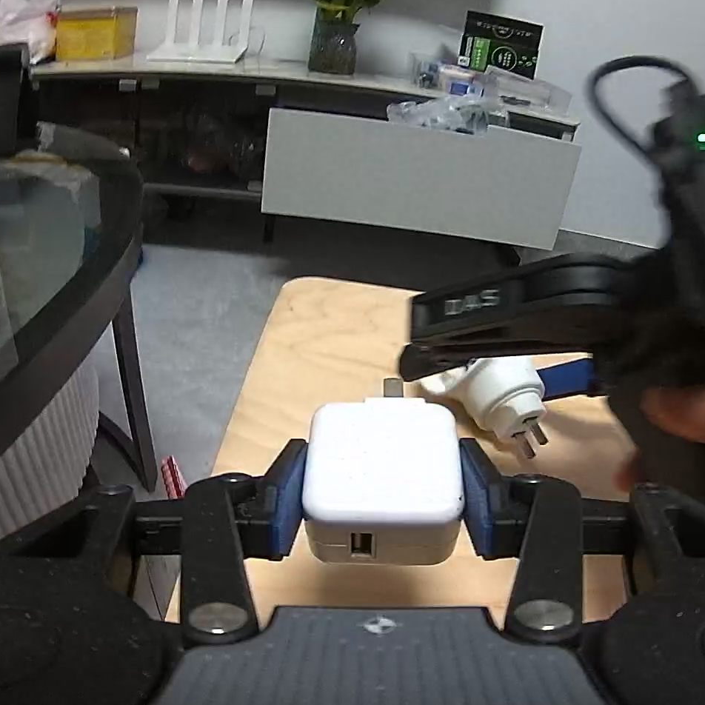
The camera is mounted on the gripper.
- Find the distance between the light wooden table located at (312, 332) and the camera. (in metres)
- About 0.326 m.
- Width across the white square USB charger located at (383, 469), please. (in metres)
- About 0.036 m.
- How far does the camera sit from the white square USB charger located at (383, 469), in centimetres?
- About 12.4 cm.
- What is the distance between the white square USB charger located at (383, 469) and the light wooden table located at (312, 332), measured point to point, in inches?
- About 8.2 in.
